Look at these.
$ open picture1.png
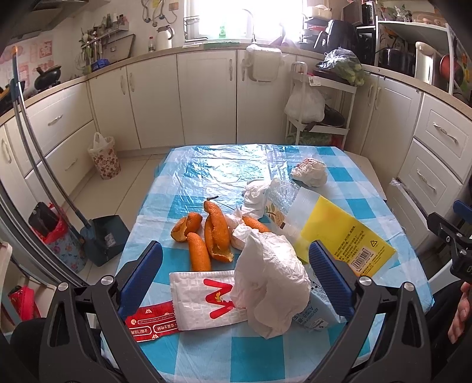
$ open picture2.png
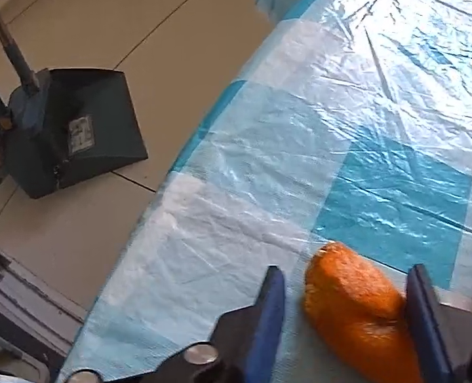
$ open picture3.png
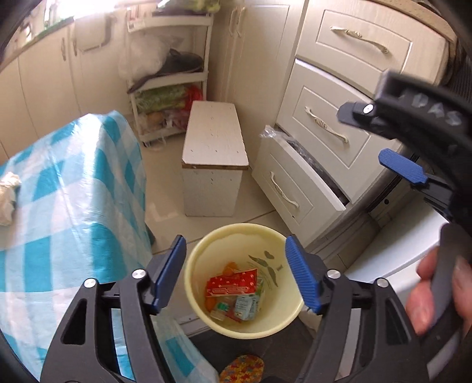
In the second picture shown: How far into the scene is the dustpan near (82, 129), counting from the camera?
72.5 centimetres

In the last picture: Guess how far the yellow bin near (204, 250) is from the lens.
32.4 centimetres

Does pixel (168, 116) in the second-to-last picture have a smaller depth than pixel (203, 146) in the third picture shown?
nope

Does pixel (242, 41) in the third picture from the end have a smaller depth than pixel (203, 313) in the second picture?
nope

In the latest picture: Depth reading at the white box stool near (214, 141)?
49.3 centimetres

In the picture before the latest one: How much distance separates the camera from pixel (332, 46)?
19.5 centimetres

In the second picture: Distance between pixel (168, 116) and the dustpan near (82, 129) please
17.0 centimetres

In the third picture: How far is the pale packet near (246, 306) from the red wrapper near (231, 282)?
7.5 centimetres

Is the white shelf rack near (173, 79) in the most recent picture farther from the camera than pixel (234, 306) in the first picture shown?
yep

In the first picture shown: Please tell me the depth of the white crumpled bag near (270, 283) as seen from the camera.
14.2 centimetres

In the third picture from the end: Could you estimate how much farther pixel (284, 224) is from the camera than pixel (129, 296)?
15.0 centimetres

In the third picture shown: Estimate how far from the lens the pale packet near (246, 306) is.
39.4 centimetres

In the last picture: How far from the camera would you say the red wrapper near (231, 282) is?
42.3 centimetres

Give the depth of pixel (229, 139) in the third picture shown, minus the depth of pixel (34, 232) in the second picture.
-13.1 centimetres

